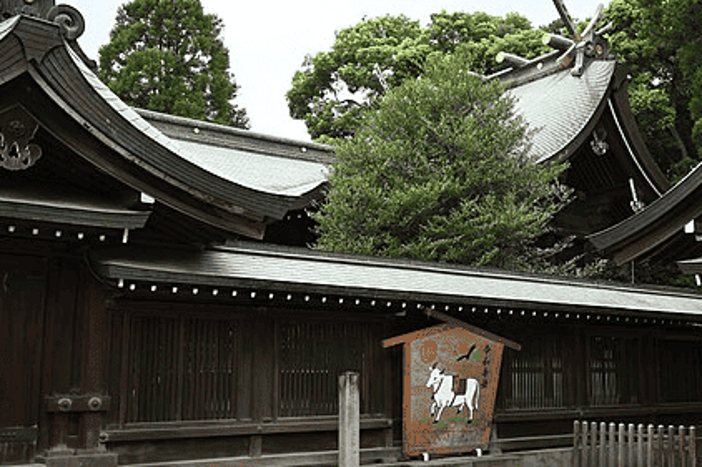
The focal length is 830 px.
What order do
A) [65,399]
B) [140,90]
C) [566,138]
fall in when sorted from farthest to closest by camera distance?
[140,90], [566,138], [65,399]

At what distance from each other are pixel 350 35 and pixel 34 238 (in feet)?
111

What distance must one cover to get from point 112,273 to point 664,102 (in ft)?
84.4

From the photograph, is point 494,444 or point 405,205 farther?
point 405,205

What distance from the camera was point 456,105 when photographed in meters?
18.3

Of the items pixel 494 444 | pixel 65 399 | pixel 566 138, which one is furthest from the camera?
pixel 566 138

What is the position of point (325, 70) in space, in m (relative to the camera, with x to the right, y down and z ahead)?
(-1.31, -8.39, 42.86)

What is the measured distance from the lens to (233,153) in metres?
23.8

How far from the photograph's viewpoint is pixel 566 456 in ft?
46.6

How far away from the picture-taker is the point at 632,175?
74.4 ft

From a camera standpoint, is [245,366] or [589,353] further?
[589,353]

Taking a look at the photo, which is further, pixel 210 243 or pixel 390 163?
pixel 390 163

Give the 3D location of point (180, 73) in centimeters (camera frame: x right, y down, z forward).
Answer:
(-831, -782, 4118)

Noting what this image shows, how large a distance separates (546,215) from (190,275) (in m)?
9.33

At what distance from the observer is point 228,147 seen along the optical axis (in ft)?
79.1

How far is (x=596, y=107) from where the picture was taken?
2186cm

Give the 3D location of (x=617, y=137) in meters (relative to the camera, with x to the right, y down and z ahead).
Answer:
(7.37, -2.67, 22.57)

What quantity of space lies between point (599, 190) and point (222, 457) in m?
15.6

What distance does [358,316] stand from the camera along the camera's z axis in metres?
12.6

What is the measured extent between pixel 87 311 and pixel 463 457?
6.20 metres

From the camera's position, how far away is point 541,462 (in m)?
13.9

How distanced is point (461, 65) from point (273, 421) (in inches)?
417

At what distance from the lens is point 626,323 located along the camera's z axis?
1547 centimetres
